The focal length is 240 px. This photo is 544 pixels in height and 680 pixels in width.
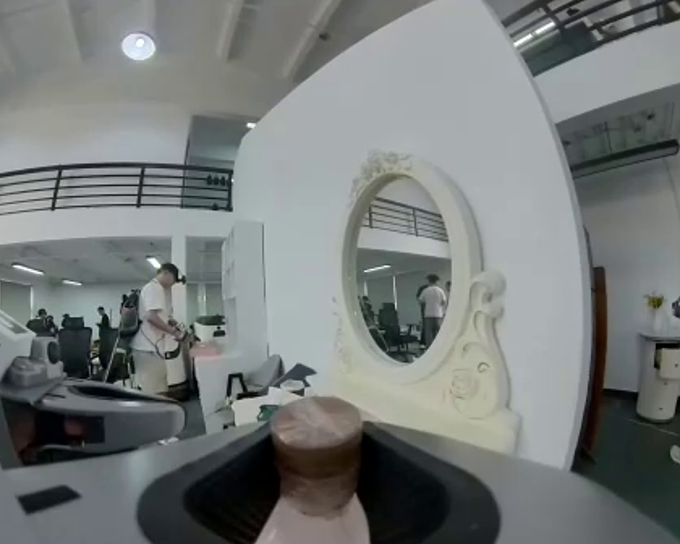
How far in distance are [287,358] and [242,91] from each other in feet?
16.401

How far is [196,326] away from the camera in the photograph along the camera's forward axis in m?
2.774

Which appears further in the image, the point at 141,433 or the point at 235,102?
the point at 235,102

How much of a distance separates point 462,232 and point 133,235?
13.696ft

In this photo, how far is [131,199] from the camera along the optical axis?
3041 millimetres

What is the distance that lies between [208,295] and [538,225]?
4103 millimetres

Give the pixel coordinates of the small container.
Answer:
(311, 523)

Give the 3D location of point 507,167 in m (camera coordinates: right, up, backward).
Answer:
(0.348, 0.222, -0.443)

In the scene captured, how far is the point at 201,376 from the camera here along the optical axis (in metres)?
1.598

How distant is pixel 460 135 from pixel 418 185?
16.6 cm

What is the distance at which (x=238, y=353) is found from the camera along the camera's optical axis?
175.9cm

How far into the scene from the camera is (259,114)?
4.139 metres

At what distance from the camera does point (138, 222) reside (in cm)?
302.4

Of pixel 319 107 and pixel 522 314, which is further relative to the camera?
pixel 319 107

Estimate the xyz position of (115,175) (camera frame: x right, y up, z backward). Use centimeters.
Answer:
(-349.8, 161.9, -290.9)

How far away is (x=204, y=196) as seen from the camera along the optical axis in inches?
139.54

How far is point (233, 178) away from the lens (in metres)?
3.468

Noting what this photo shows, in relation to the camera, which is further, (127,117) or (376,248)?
(127,117)
